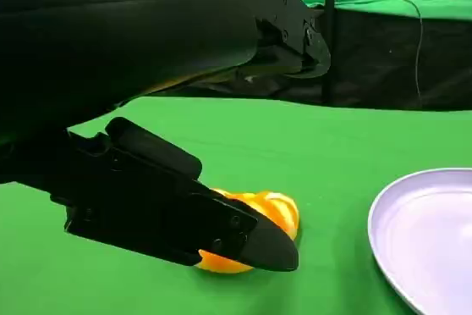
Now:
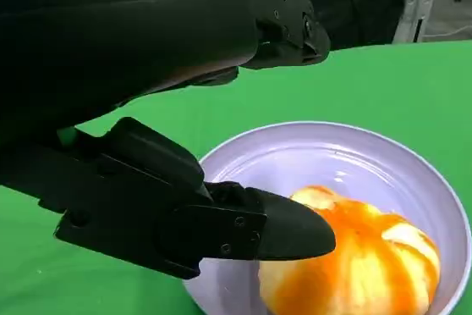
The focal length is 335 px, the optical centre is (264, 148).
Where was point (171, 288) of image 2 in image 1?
[367, 290]
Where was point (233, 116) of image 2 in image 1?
[403, 158]
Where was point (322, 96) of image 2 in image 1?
out of view
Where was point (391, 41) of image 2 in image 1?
out of view
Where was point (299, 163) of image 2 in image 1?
out of view
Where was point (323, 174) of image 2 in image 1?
out of view
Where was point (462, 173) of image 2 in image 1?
out of view
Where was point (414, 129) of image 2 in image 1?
out of view
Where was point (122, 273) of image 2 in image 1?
[323, 269]
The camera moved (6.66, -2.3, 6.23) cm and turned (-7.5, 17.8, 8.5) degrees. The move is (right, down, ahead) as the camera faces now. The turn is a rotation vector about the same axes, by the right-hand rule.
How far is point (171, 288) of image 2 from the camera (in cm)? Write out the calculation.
Match in image 1: (367, 290)
Lens distortion: small
Corrected for the turn = (367, 290) rotated by (7.5, -17.8, -8.5) degrees = (273, 227)
Disparity in x = 273 − 171 = 102 px
Pixels from centre = 273 − 264 = 9 px
Depth = (focal length × move right − pixels from centre × move ahead) / disparity = (335 × 6.66 − 9 × 6.23) / 102 = (2231.1 − 56.07) / 102 = 2175.03 / 102 = 21.3 cm
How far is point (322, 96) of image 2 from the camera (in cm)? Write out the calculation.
Match in image 1: out of view, so can't triangulate
Estimated depth ≈ 38.5 cm
